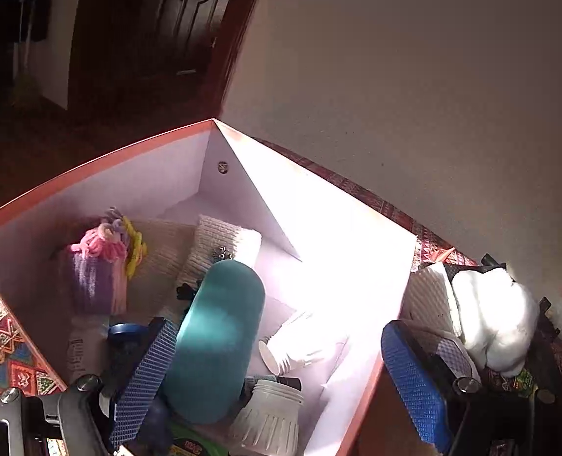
Measured from the camera, the surface at (230, 315) is 25.4 cm away.
Of the white cup at (299, 347) and the teal cylinder at (215, 338), the one nearer the lens is the teal cylinder.
From the lens, the purple knitted toy at (96, 270) is about 21.2 cm away.
The green round tin at (190, 452) appears at a camera distance of 18.1 cm.
From the white ribbed cap at (267, 418) to the green round tin at (190, 452) it is 7.0 cm.
Looking through the camera, the white ribbed cap at (267, 418) is about 20.0 cm away.
The scene depth at the surface at (420, 333) is 29.2 cm.
Of the orange box at (87, 172) and the surface at (83, 111), the shallower in depth is the orange box at (87, 172).
